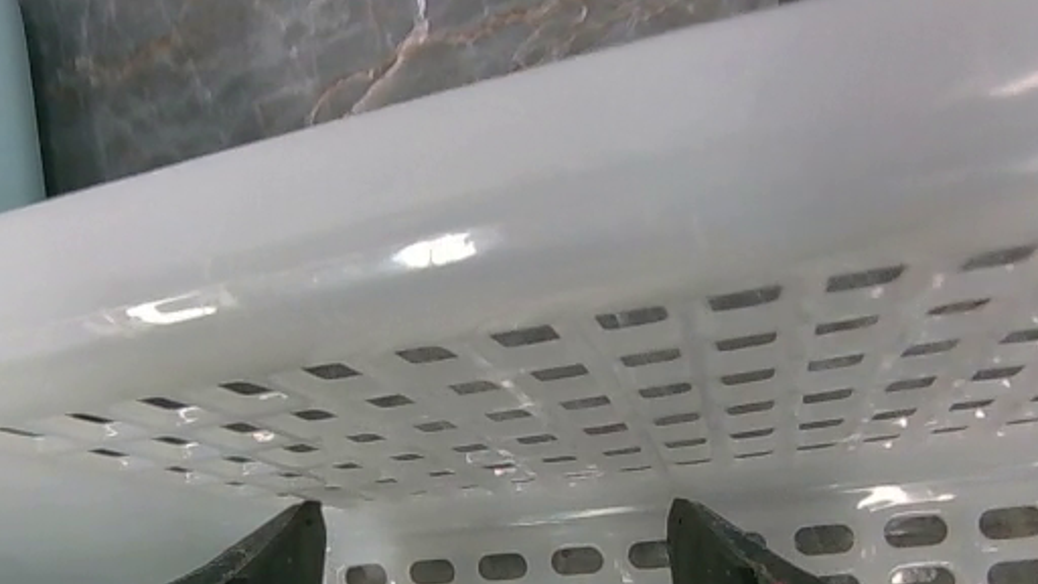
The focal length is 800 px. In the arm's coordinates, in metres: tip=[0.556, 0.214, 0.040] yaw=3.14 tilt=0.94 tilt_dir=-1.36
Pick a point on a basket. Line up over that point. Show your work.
Basket: pixel (801, 268)
Going straight down, the gripper lands at: (519, 517)
Error right in the picture ≈ 0.050 m
Error up in the picture ≈ 0.029 m
Picture right, in the arm's axes = (cos(yaw), sin(yaw)) = (cos(3.14), sin(3.14)) = (-1.000, 0.002)
Picture up, in the arm's axes = (-sin(yaw), cos(yaw)) = (-0.002, -1.000)
Move = error right · picture right + error up · picture up = 0.050 · (-1.000, 0.002) + 0.029 · (-0.002, -1.000) = (-0.050, -0.029) m
New position = tip + move = (0.556, 0.214) + (-0.050, -0.029) = (0.506, 0.185) m
Distance to move = √((-0.050)² + (-0.029)²) = 0.058 m
Lined up to begin with (within 0.02 m)? 0.058 ≥ 0.02, so no
